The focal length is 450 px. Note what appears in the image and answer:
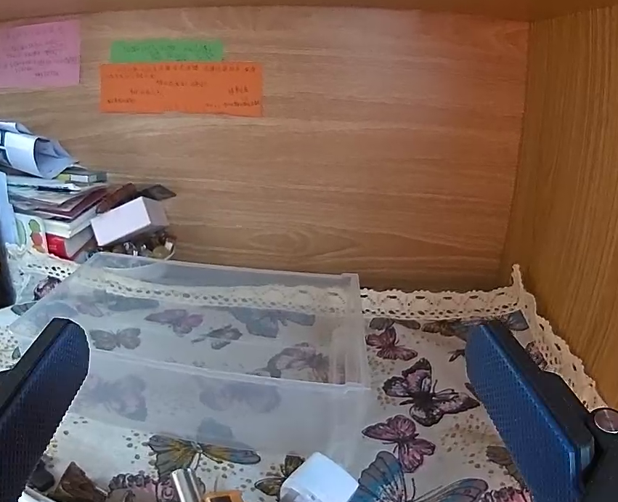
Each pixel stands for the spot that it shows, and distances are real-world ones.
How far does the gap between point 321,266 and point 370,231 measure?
76 mm

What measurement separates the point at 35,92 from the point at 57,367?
1.829 ft

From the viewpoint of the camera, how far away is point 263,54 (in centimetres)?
47.2

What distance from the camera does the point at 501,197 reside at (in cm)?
52.1

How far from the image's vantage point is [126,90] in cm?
49.1

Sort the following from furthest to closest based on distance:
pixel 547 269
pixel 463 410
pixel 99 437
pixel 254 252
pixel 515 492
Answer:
pixel 254 252 > pixel 547 269 > pixel 463 410 > pixel 99 437 > pixel 515 492

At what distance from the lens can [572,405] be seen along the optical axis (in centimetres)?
7.5

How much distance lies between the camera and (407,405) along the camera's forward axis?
353mm

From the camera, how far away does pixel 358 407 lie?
27.0 centimetres

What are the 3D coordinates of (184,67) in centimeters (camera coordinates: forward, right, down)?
(48.0, -14.5, -21.3)

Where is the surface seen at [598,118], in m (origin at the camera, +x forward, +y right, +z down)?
(0.319, 0.255, -0.106)

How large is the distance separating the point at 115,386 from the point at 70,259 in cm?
23.7

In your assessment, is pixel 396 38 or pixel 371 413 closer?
pixel 371 413

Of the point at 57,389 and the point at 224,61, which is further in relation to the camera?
the point at 224,61

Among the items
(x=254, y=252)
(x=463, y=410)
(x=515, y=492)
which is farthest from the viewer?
(x=254, y=252)

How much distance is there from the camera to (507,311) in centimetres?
46.2

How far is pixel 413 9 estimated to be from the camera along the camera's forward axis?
44.2 cm

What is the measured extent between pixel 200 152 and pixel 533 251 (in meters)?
0.404

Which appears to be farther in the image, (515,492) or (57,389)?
(515,492)

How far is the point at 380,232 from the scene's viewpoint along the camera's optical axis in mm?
548

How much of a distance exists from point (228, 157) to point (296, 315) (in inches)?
7.99

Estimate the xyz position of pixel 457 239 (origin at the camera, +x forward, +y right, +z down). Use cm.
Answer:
(54.5, 18.8, -1.2)

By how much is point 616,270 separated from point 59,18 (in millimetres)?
662
